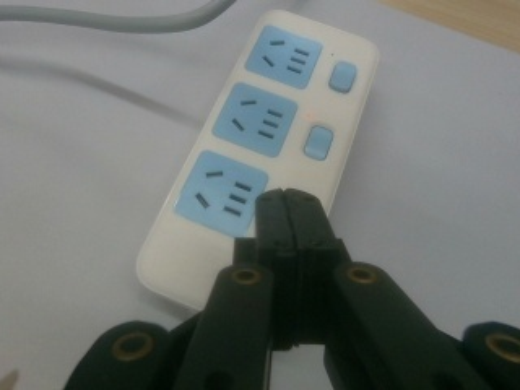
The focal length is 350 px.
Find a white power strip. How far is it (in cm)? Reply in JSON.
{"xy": [273, 142], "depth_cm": 16.9}
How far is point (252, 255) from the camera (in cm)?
8.6
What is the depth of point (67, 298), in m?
0.168
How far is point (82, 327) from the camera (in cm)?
16.4
